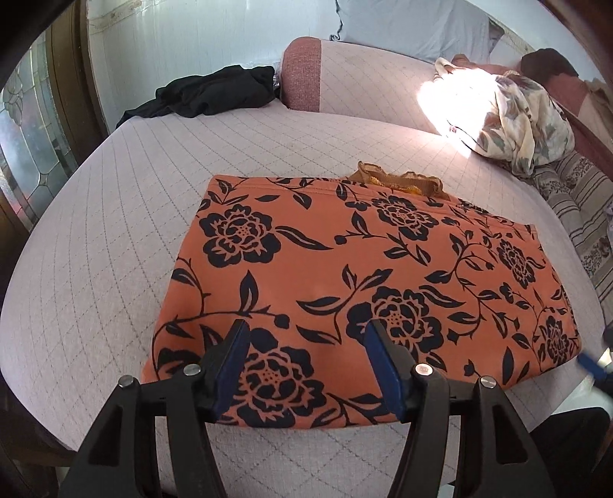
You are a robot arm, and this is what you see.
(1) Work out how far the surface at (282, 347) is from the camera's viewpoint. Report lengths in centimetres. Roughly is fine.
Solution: 15
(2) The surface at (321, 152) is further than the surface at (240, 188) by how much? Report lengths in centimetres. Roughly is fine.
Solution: 12
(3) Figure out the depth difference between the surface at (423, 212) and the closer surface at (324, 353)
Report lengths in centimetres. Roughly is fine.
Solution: 11
